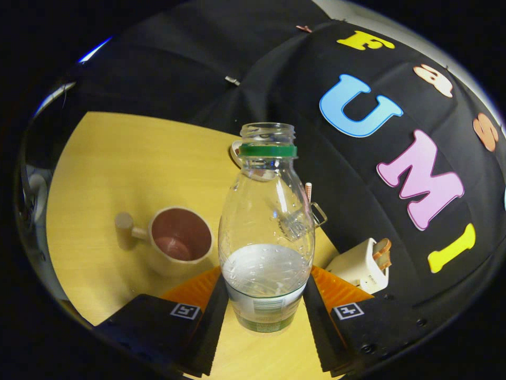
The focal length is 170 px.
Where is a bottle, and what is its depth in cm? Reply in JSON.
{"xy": [267, 228], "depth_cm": 9.0}
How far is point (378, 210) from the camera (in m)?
0.564
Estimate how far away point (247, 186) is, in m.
0.093
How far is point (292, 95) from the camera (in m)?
0.738
